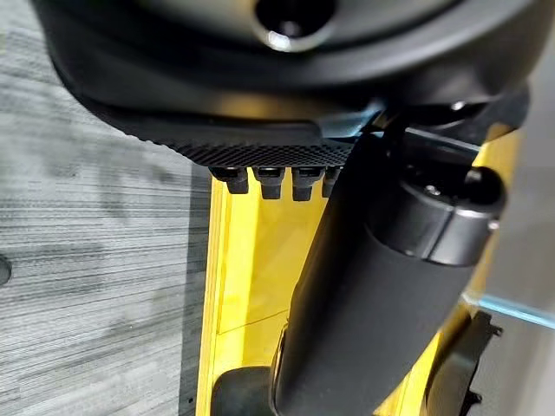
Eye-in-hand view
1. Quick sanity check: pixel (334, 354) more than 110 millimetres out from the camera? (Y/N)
N.
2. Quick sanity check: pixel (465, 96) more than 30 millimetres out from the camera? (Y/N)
Y.
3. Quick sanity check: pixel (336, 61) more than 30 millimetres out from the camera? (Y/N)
Y.
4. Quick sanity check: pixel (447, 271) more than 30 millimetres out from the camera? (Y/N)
Y.
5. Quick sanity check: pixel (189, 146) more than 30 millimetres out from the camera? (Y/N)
Y.
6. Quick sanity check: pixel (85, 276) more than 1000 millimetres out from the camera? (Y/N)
N.
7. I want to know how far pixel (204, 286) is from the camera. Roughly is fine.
775 millimetres.
